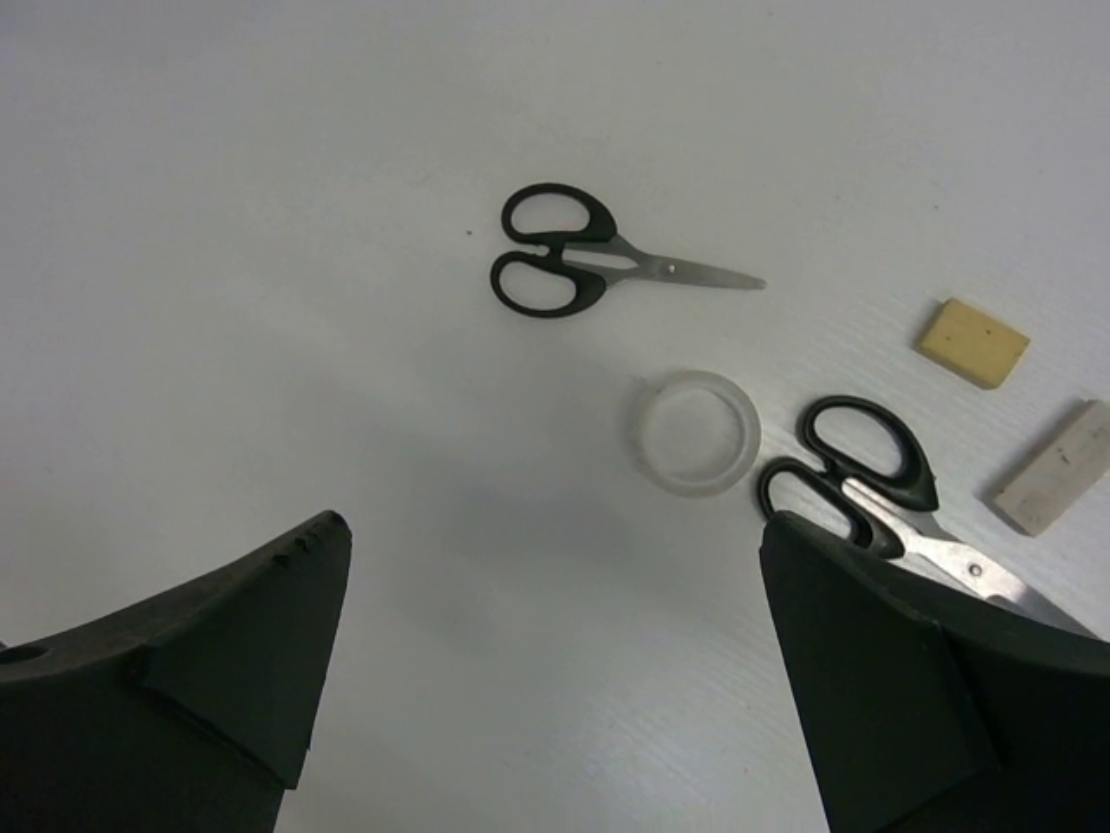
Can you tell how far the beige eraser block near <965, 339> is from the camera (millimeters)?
255 millimeters

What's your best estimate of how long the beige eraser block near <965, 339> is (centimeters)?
3.3 centimeters

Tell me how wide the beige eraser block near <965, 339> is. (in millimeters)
23 millimeters

